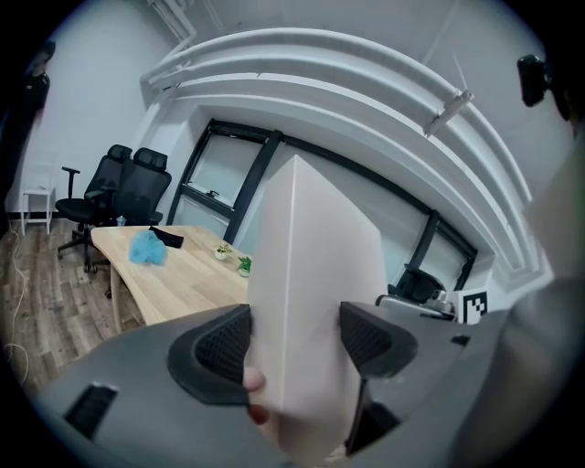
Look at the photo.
<question>The folder at (306, 302) vs the spot at (217, 133), which is nearer the lens? Answer in a sentence.</question>
<answer>The folder at (306, 302) is the nearer one.</answer>
<question>distance the folder at (306, 302) and the spot at (357, 207)
Tell me briefly.</question>
<answer>Roughly 48.2 inches.</answer>
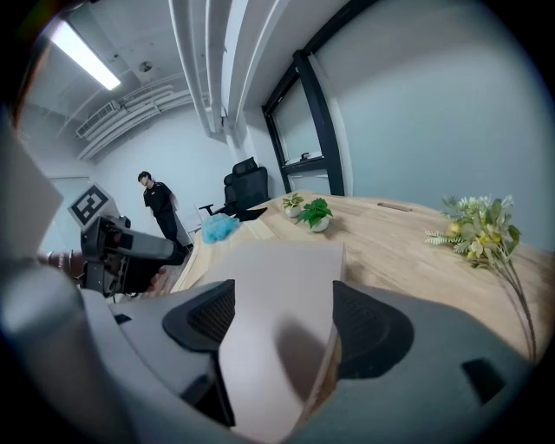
<question>The folder at (290, 274) vs the spot at (191, 216), which is nearer the lens? Answer in a sentence.</question>
<answer>The folder at (290, 274) is the nearer one.</answer>
<question>distance the spot at (191, 216) and the folder at (290, 274)
Tell me briefly.</question>
<answer>Roughly 106.9 inches.</answer>
